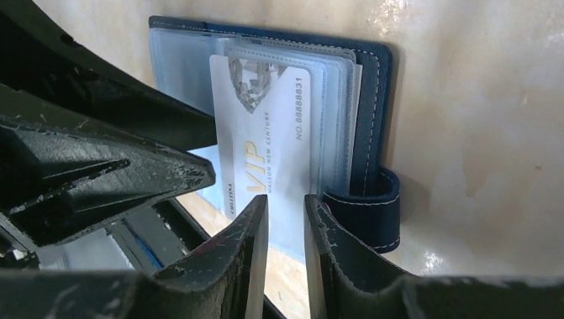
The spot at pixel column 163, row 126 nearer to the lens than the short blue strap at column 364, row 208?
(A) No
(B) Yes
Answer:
A
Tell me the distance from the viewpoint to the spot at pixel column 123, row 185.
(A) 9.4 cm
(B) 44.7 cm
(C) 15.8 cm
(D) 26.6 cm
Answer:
C
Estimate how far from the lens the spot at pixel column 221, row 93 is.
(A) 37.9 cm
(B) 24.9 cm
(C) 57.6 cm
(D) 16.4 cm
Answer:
D
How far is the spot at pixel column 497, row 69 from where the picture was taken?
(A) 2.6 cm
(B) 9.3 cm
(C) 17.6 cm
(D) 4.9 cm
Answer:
B
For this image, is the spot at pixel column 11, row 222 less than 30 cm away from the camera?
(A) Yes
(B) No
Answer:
A
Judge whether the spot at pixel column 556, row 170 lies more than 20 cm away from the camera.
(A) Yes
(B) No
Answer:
B
